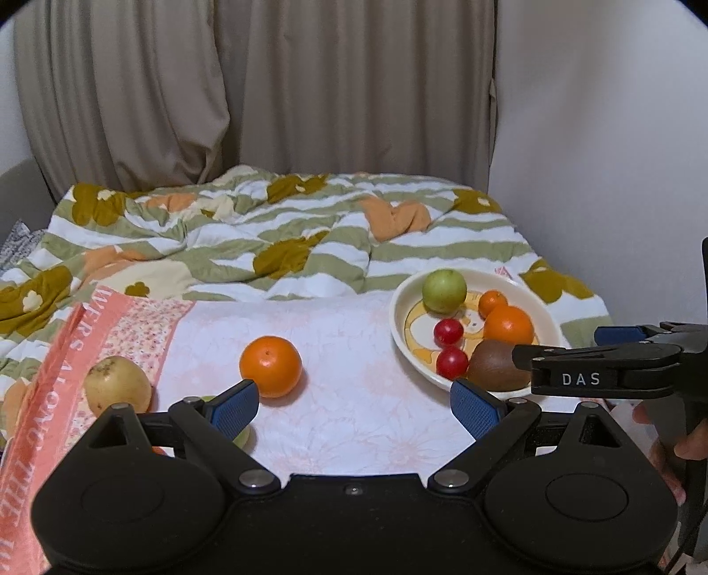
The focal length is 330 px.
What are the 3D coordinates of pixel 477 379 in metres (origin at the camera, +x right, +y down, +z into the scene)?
(0.113, 0.065, 0.286)

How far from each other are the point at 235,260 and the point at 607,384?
791mm

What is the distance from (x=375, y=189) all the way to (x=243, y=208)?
47.4cm

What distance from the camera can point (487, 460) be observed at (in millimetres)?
68

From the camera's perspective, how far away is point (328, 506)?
5.5 centimetres

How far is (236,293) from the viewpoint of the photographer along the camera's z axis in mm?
711

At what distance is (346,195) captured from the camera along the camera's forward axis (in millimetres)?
1051

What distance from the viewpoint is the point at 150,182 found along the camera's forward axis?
114.6 centimetres

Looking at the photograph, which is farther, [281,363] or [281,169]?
[281,169]

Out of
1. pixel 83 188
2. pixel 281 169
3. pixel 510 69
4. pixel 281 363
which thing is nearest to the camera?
pixel 281 363

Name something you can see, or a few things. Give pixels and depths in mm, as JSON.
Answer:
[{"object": "loose orange", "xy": [271, 365], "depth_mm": 280}, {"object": "pale pink cloth", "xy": [354, 425], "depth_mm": 281}, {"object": "yellowish pear-like fruit", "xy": [116, 386], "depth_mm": 238}, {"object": "rumpled green-and-white striped quilt", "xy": [288, 239], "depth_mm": 864}]

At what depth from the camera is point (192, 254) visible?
0.813m

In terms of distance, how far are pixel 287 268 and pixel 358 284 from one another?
168mm

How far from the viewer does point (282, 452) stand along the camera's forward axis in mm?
259

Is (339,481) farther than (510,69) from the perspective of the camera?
No

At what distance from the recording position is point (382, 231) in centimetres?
87.7

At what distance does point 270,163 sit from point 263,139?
0.115m

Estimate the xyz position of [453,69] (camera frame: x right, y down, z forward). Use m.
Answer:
(0.413, -1.000, 1.069)
